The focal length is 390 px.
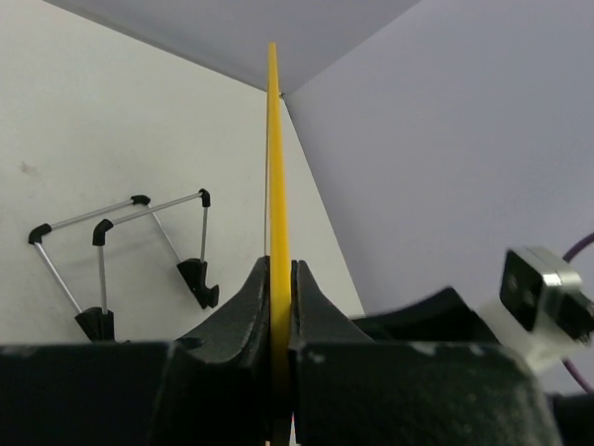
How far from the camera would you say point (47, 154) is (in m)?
0.443

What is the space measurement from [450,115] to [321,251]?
39.8 cm

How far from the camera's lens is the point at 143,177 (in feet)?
1.764

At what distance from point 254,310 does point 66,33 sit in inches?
23.98

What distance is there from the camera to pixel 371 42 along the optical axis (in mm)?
914

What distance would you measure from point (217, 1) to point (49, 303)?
569mm

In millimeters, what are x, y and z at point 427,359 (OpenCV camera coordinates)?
(11, 12, 34)

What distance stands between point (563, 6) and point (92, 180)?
84.9 cm

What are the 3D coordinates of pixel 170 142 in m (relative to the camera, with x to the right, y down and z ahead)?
(-0.196, -0.126, 0.608)

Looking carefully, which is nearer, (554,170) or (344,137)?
(554,170)

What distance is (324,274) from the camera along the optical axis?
806 millimetres

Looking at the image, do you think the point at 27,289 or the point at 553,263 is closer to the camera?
the point at 553,263

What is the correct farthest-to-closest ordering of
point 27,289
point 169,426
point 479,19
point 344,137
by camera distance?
point 344,137, point 479,19, point 27,289, point 169,426

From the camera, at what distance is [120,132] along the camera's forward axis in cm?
53.9

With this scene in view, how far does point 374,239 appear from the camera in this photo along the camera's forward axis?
91.5 centimetres

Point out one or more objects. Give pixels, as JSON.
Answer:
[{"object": "wire stand", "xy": [102, 233]}]

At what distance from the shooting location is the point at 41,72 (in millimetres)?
480

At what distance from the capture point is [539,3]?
0.724m
